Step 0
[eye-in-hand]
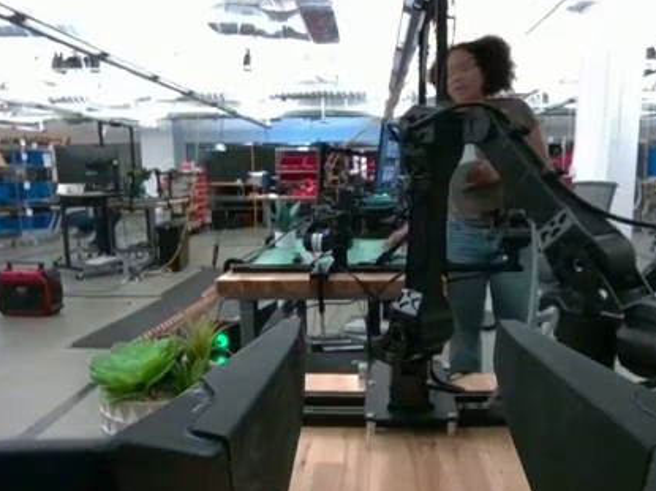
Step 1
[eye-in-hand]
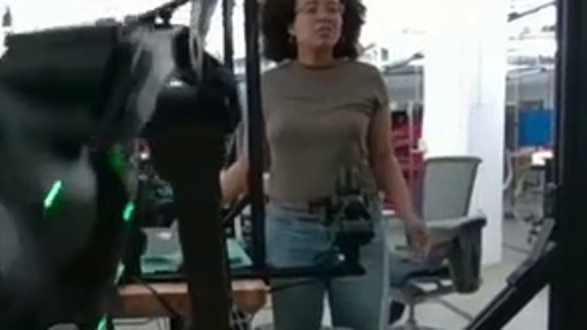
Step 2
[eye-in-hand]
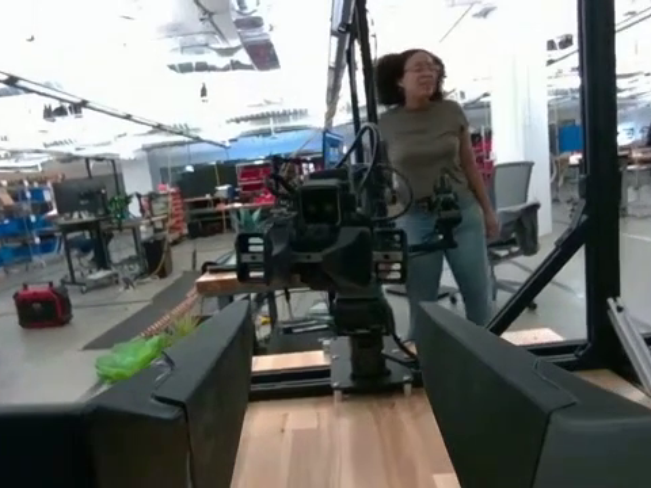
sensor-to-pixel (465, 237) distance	197.5 cm
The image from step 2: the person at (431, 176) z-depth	194.5 cm
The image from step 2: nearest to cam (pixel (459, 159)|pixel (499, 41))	pixel (459, 159)
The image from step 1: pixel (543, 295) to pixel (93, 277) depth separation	50.9 cm
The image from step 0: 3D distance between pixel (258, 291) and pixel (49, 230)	465.7 cm
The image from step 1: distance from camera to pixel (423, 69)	514.5 cm
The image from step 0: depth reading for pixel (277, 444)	8.0 cm
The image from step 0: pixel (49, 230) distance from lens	569.5 cm
